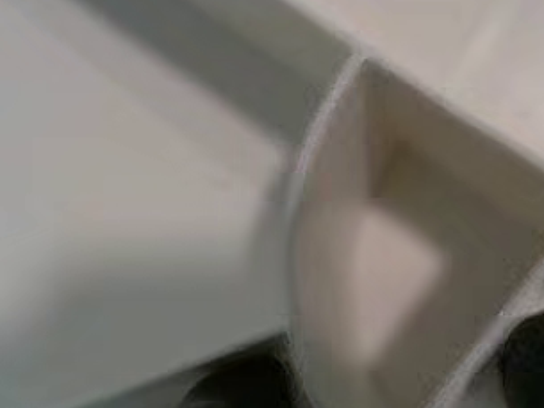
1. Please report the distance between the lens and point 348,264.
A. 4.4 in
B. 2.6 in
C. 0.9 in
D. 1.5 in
A
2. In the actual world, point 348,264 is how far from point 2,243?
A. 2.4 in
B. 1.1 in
A
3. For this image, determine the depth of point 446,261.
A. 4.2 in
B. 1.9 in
A
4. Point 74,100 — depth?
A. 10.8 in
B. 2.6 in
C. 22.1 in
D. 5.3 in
D
